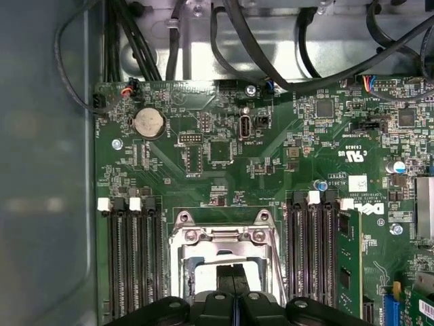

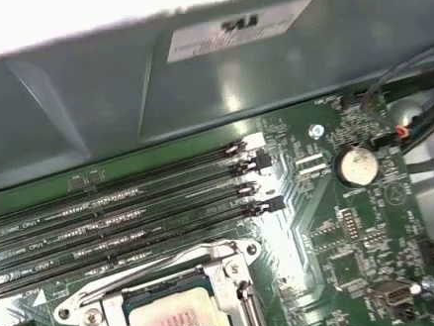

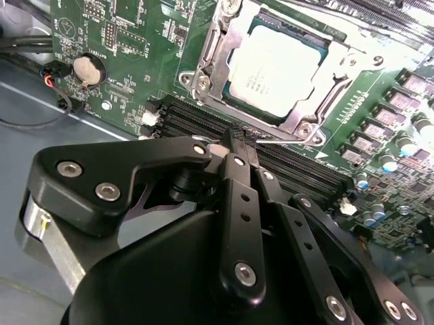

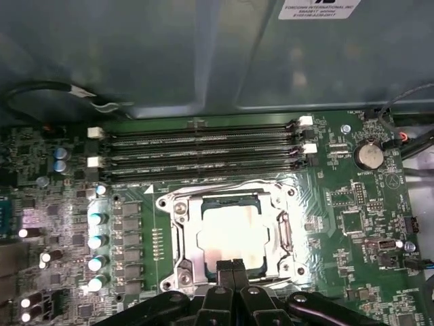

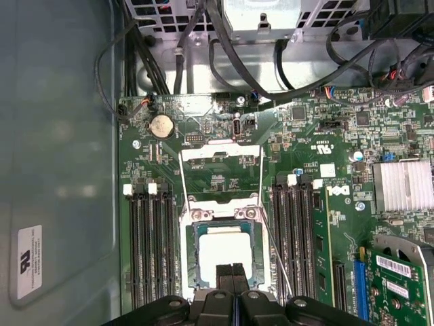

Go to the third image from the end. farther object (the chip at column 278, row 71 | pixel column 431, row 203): pixel column 431, row 203
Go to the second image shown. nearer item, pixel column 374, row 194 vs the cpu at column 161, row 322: the cpu at column 161, row 322
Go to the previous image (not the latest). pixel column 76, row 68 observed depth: 5 inches
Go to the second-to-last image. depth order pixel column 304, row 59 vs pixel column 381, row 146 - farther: pixel column 381, row 146
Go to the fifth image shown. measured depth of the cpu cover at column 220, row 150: 9 inches
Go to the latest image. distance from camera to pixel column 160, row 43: 10 inches
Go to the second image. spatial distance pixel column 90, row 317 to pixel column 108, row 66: 5 inches
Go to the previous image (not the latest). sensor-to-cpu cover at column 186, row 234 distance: 7 inches
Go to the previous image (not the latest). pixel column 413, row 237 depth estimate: 8 inches
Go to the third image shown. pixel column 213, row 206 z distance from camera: 4 inches
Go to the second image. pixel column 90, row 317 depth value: 7 inches
